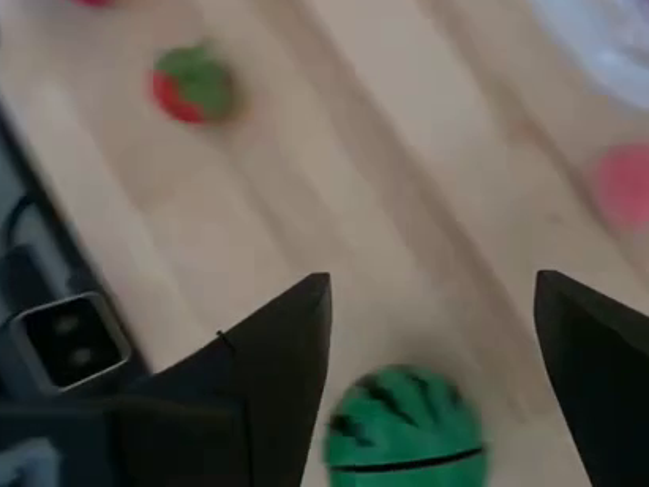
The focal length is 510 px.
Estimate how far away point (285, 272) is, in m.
0.239
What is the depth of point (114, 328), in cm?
26.9
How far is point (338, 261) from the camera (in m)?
0.229
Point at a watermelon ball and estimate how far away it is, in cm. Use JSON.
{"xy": [405, 427], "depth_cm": 17.0}
